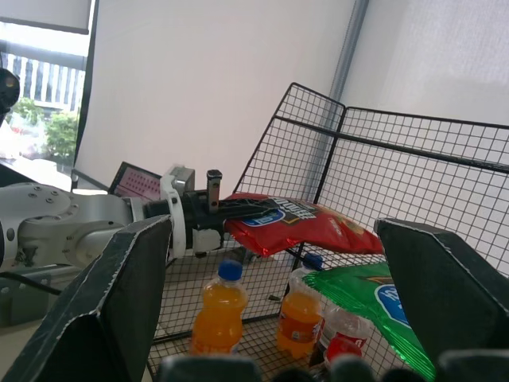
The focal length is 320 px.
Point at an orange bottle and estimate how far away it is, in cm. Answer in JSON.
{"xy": [301, 308], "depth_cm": 43.8}
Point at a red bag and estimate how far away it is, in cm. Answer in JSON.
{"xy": [299, 222], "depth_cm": 31.8}
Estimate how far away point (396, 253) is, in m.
0.09
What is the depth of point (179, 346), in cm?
42.4
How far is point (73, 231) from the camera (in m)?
0.24
